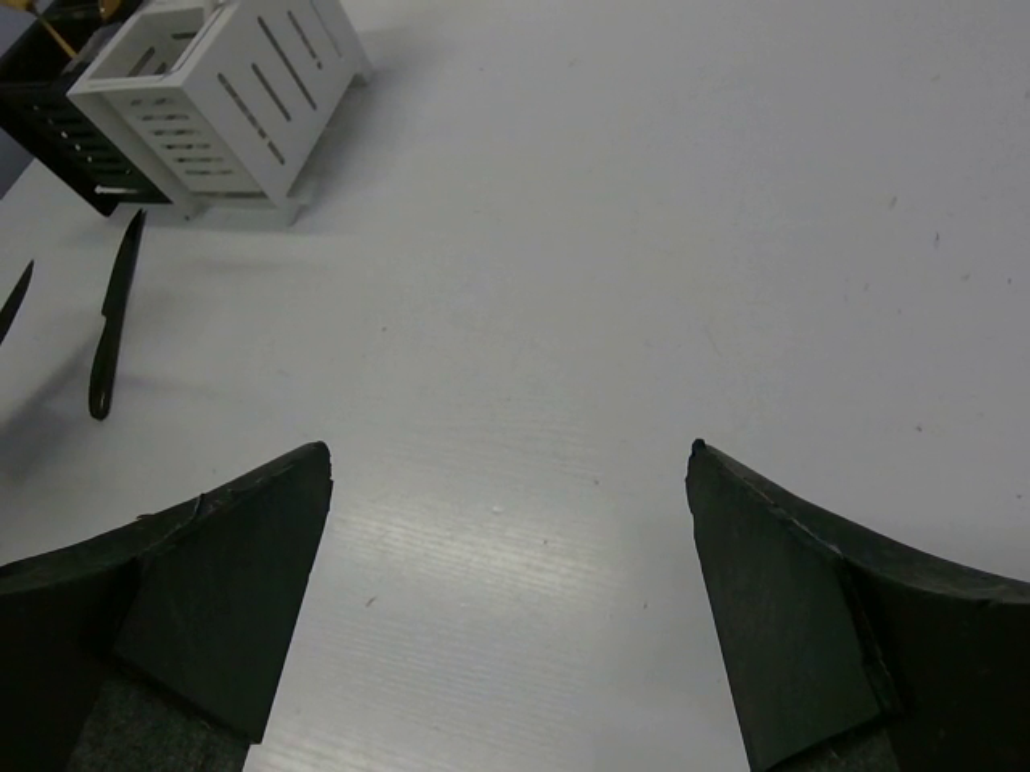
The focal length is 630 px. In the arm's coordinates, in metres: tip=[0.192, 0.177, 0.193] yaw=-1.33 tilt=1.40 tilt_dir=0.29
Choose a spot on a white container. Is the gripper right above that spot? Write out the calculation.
White container: pixel (219, 97)
Going straight down, the gripper lands at: (621, 607)
Error right in the image ≈ -0.236 m
Error up in the image ≈ 0.319 m
Image right, in the arm's axes = (cos(yaw), sin(yaw)) = (cos(-1.33), sin(-1.33)) = (0.238, -0.971)
Image up, in the arm's axes = (-sin(yaw), cos(yaw)) = (0.971, 0.238)
Move = error right × image right + error up × image up = -0.236 × (0.238, -0.971) + 0.319 × (0.971, 0.238) = (0.254, 0.305) m
Goal = tip + move = (0.192, 0.177) + (0.254, 0.305) = (0.446, 0.482) m
Distance to move = √(0.254² + 0.305²) = 0.397 m
Lined up (within 0.02 m)? 0.397 ≥ 0.02, so no
